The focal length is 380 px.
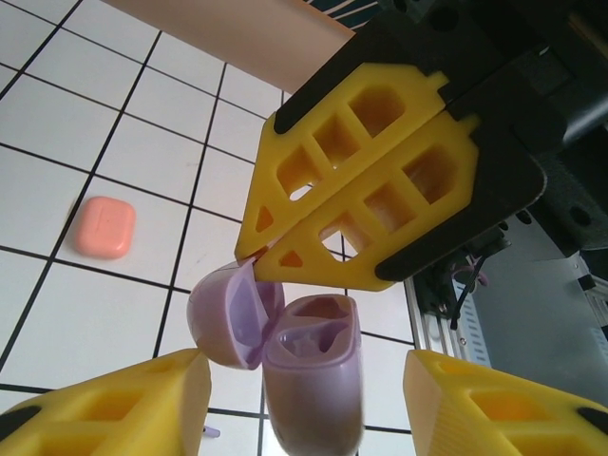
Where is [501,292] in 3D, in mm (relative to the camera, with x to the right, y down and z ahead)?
(334, 104, 626)

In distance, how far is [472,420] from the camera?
0.061 metres

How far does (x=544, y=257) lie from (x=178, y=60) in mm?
541

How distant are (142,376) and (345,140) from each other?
6.8 centimetres

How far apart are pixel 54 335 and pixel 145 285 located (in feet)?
0.258

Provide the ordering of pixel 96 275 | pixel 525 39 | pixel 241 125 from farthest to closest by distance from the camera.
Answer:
1. pixel 241 125
2. pixel 96 275
3. pixel 525 39

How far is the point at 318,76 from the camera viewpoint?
0.286ft

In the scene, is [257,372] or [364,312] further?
[364,312]

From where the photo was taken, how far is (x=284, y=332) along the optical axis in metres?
0.090

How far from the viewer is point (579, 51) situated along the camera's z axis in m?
0.073

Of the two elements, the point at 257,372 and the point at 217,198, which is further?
the point at 217,198

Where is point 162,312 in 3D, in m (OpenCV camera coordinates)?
(-0.124, 0.073, 0.335)

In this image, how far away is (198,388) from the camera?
84mm

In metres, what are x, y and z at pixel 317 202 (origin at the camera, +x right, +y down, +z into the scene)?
(0.004, -0.006, 0.089)

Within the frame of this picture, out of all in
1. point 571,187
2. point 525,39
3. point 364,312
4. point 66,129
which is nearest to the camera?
point 525,39

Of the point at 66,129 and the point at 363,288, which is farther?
the point at 66,129

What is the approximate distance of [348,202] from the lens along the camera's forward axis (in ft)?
0.289

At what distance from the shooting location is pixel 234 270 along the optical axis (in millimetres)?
90

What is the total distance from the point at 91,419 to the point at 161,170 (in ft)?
1.248

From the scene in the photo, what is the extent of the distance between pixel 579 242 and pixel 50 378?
1.067 feet

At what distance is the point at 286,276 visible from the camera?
0.095m

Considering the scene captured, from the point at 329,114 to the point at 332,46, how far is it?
62.0 centimetres

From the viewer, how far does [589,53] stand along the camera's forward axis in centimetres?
7.2
